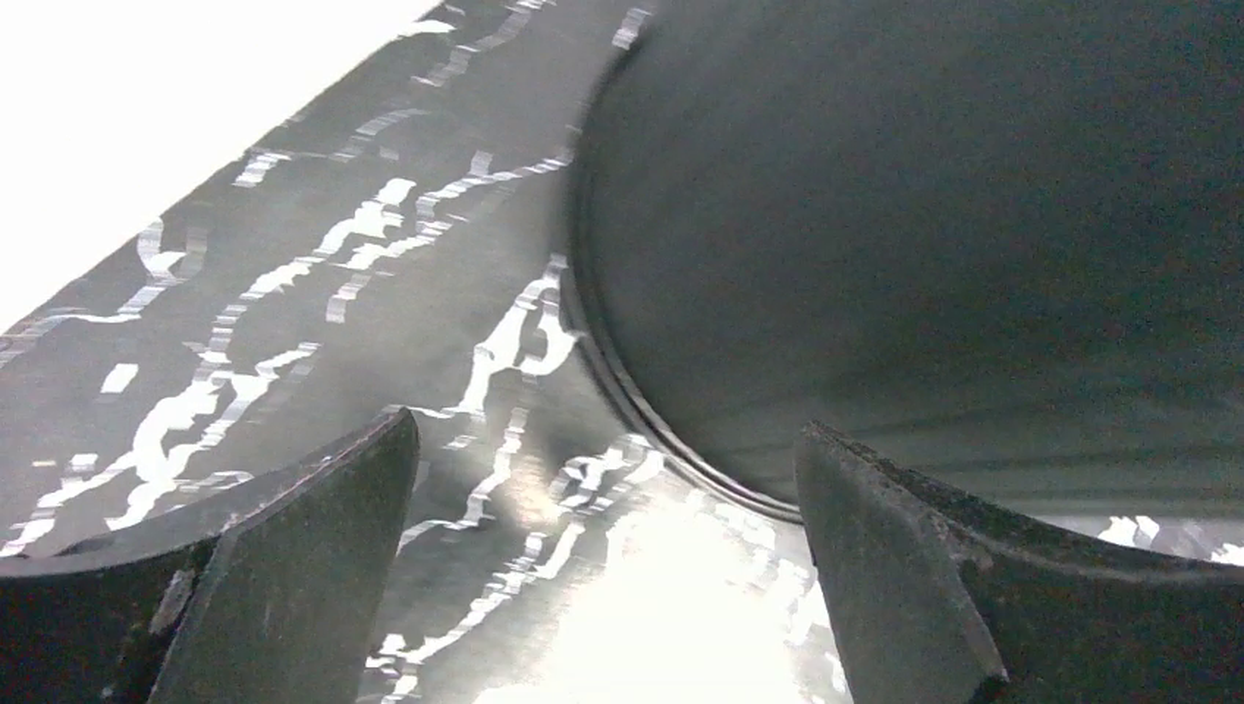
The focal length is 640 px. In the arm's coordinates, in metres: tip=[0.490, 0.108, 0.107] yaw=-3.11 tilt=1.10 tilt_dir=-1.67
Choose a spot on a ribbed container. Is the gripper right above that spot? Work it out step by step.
Ribbed container: at (908, 191)
Going straight down, the gripper lands at: (549, 457)
Error right in the picture ≈ 0.039 m
Error up in the picture ≈ 0.038 m
Picture right, in the arm's axes = (cos(yaw), sin(yaw)) = (cos(-3.11), sin(-3.11)) = (-1.000, -0.032)
Picture up, in the arm's axes = (-sin(yaw), cos(yaw)) = (0.032, -1.000)
Move = error right * picture right + error up * picture up = 0.039 * (-1.000, -0.032) + 0.038 * (0.032, -1.000) = (-0.038, -0.039) m
New position = tip + move = (0.490, 0.108) + (-0.038, -0.039) = (0.452, 0.069) m
Length of the move = sqrt((-0.038)^2 + (-0.039)^2) = 0.054 m
Lined up (within 0.02 m)? 0.054 >= 0.02, so no
